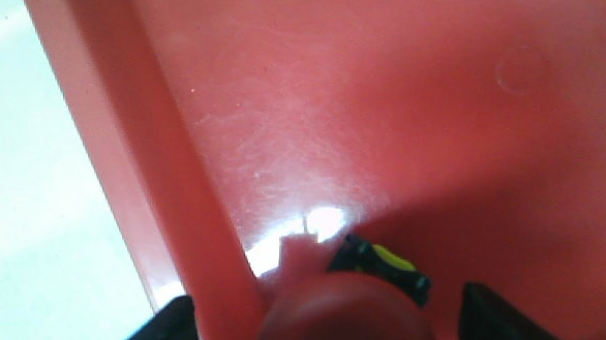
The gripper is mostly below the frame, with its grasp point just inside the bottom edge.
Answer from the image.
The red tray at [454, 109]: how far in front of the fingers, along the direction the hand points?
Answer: 0.077 m
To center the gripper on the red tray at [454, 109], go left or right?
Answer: Right
